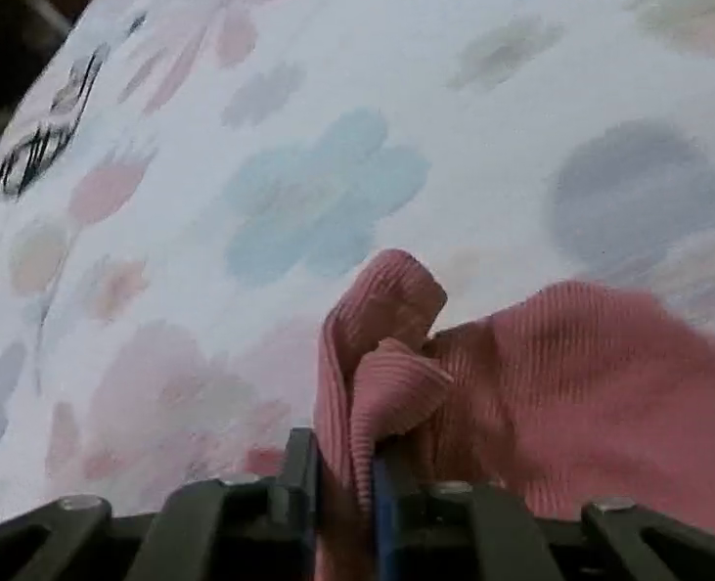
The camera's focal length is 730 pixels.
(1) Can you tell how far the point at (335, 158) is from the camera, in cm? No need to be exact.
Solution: Depth: 46 centimetres.
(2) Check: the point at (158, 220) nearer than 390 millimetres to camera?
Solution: Nope
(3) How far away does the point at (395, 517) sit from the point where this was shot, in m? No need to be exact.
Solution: The depth is 0.10 metres.
